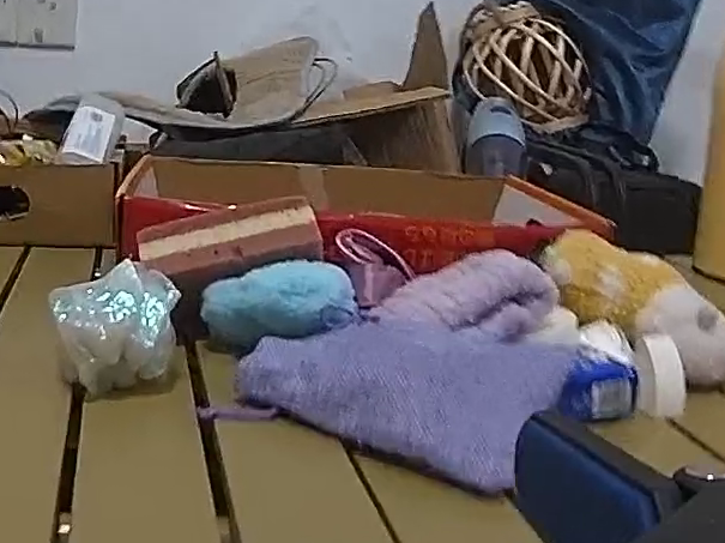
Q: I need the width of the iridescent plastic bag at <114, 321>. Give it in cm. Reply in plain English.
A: For the iridescent plastic bag at <114, 321>, the width is 5.4 centimeters.
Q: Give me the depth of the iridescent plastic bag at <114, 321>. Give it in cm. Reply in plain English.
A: The iridescent plastic bag at <114, 321> is at a depth of 40.9 centimeters.
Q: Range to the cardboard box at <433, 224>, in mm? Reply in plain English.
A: The cardboard box at <433, 224> appears at a camera distance of 560 millimeters.
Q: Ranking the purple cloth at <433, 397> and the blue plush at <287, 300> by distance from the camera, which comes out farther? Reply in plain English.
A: Of the purple cloth at <433, 397> and the blue plush at <287, 300>, the one farther from the camera is the blue plush.
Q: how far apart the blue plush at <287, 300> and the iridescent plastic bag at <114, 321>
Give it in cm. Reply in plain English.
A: Straight-line distance, the blue plush at <287, 300> to the iridescent plastic bag at <114, 321>: 9.3 centimeters.
